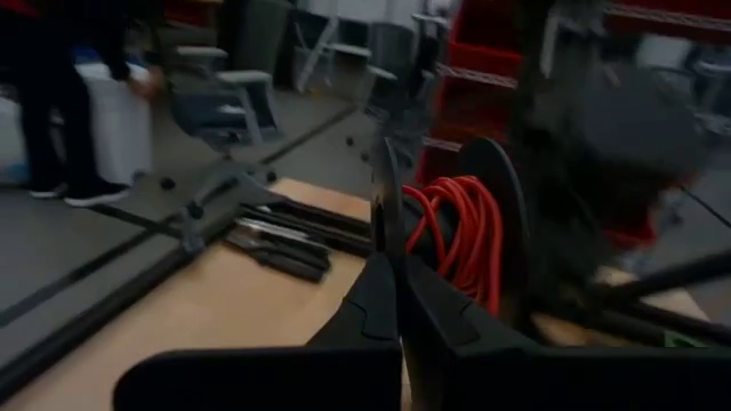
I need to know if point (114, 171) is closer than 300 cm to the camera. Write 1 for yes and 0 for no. 1
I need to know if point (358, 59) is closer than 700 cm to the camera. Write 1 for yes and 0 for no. 1
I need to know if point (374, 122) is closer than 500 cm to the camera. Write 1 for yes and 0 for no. 1
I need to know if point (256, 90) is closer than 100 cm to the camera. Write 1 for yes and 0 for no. 0
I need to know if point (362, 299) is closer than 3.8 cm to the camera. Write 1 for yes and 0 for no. 0
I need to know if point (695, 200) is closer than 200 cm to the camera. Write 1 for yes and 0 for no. 0
